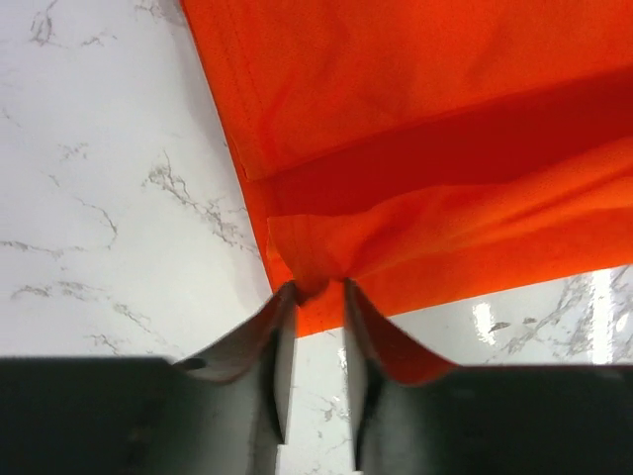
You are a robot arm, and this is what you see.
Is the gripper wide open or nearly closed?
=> Nearly closed, with a narrow gap.
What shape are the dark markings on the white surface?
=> They are thin, irregular, branching lines like the veins in marble.
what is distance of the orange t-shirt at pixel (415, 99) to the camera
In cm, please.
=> 17.2
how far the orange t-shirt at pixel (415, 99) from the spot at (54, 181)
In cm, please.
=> 17.4
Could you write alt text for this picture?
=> Two dark gripper fingers at the corner of a folded orange-red cloth on a white marble-patterned surface.
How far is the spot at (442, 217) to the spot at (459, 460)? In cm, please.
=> 14.9
